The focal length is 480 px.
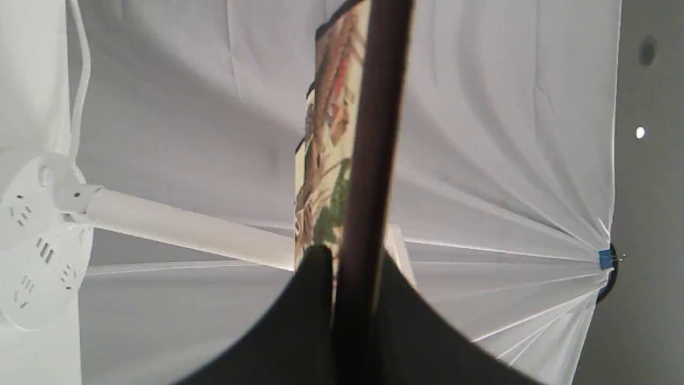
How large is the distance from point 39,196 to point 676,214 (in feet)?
9.091

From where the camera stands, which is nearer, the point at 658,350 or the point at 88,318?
the point at 88,318

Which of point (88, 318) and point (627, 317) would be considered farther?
point (627, 317)

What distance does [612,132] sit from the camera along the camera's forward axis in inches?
52.10

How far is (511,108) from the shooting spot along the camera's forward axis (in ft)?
4.158

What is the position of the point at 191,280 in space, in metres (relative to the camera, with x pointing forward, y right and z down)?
(1.220, -0.366, 0.293)

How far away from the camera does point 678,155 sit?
2.348 m

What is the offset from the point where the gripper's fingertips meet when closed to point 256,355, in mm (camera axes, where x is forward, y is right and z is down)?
(-52, -13, -2)

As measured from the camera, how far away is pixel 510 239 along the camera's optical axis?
129.3cm

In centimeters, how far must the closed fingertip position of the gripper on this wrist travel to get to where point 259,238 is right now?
28.6

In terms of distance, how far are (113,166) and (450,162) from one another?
833 mm

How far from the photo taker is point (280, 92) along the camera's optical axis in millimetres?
1218

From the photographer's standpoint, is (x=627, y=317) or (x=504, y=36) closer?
(x=504, y=36)

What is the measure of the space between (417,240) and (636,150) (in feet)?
5.504

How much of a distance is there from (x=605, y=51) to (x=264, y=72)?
3.000 ft

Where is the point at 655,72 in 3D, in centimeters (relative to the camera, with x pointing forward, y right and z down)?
(231.9, 152.5, -43.7)

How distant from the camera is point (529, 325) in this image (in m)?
1.327

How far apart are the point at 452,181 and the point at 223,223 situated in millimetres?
933

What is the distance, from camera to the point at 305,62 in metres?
1.221

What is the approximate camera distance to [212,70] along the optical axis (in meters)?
1.189

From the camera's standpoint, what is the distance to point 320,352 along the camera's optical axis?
0.072 metres

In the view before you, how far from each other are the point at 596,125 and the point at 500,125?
0.914 ft

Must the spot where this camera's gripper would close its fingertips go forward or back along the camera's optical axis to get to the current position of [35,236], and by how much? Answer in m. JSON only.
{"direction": "forward", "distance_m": 0.253}

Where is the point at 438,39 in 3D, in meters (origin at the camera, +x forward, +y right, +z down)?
(1.225, 0.260, -0.316)

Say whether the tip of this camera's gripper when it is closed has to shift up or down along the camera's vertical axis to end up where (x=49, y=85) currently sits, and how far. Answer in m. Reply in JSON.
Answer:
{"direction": "up", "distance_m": 0.101}
